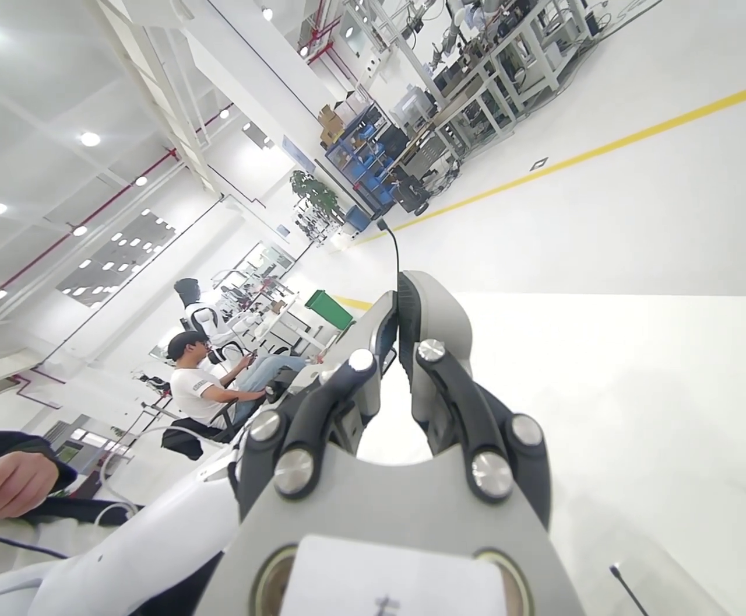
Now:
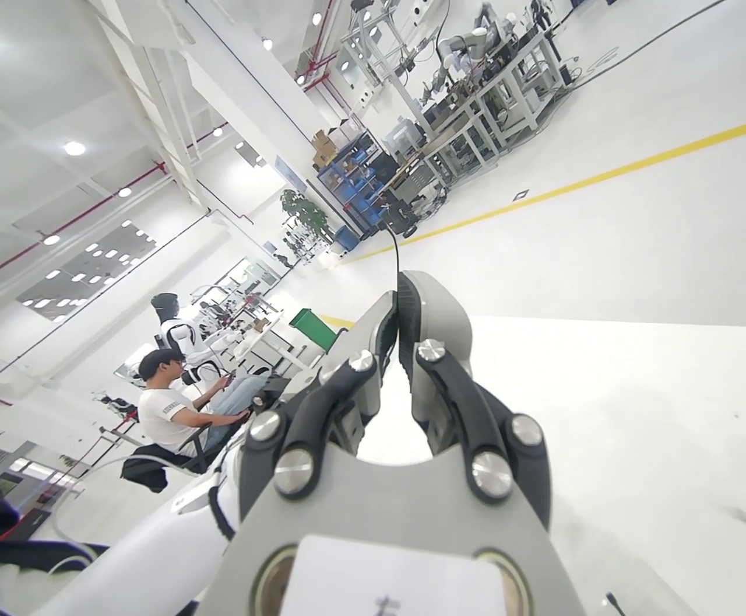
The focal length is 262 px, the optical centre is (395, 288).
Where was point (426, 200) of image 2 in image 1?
[438, 175]
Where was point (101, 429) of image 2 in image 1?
[143, 404]
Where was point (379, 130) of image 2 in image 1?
[387, 101]
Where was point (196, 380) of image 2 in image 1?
[221, 360]
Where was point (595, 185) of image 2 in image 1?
[622, 148]
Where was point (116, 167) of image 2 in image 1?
[130, 155]
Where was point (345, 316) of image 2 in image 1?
[358, 297]
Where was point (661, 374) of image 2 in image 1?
[681, 349]
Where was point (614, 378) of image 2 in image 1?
[629, 354]
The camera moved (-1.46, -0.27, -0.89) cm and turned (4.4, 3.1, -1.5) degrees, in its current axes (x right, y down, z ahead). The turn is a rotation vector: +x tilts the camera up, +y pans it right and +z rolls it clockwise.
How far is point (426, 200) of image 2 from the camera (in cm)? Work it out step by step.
Match in image 1: (438, 175)
Lens distortion: small
Corrected for the turn = (438, 175) rotated by (-4.4, -3.1, 1.5) degrees = (425, 200)
Parallax in x = 425 - 426 = -1 px, too small to triangulate
Depth by eye ≈ 407.7 cm
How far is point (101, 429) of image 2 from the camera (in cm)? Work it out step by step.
Match in image 1: (143, 404)
Lens distortion: small
Corrected for the turn = (143, 404) rotated by (-4.4, -3.1, 1.5) degrees = (100, 429)
Parallax in x = 100 - 101 = -1 px, too small to triangulate
Depth by eye ≈ 400.5 cm
